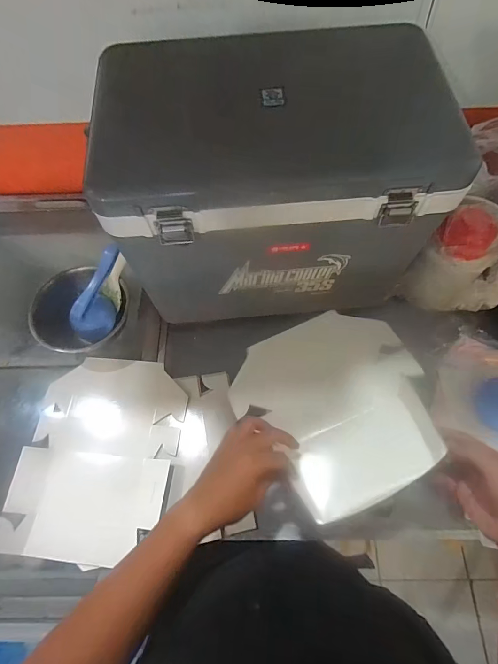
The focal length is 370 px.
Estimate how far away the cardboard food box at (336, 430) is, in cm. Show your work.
Edge pixels: (283, 330), (403, 488)
Real size ~ 29.3 cm
Size in the image = sqrt((403 - 283)**2 + (488 - 330)**2) = 198 px
Depth = focal length * real size / size in the image = 370 * 29.3 / 198 = 54.8 cm
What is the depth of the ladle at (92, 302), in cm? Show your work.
Edge pixels: (119, 253), (74, 331)
Real size ~ 18.5 cm
Size in the image = sqrt((119 - 74)**2 + (331 - 253)**2) = 90 px
Depth = focal length * real size / size in the image = 370 * 18.5 / 90 = 76.1 cm
